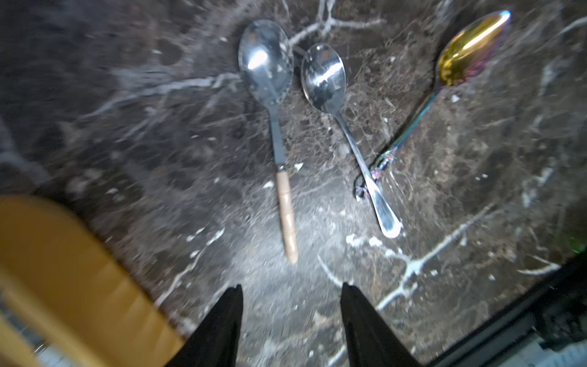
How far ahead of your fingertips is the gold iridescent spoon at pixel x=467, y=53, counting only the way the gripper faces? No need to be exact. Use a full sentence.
Depth-wise, along the approach, the gold iridescent spoon at pixel x=467, y=53 lies in front of the fingers by 12cm.

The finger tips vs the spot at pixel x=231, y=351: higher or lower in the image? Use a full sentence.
In the image, the finger tips appear higher than the spot at pixel x=231, y=351.

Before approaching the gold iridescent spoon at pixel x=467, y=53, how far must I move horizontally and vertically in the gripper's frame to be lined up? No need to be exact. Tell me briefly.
You'd move 14cm right and 10cm up.

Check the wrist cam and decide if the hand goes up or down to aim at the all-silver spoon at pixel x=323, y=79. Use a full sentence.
From the wrist cam's viewpoint, getting the tool on the all-silver spoon at pixel x=323, y=79 means going up.

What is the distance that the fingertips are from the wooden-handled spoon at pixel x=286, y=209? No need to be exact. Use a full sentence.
The straight-line distance between the gripper tips and the wooden-handled spoon at pixel x=286, y=209 is 8cm.

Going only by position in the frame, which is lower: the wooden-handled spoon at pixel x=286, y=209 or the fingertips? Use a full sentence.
The fingertips are lower in the frame.

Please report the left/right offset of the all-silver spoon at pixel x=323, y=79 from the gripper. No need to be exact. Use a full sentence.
The left/right gap between the gripper fingers and the all-silver spoon at pixel x=323, y=79 measures 3cm right.

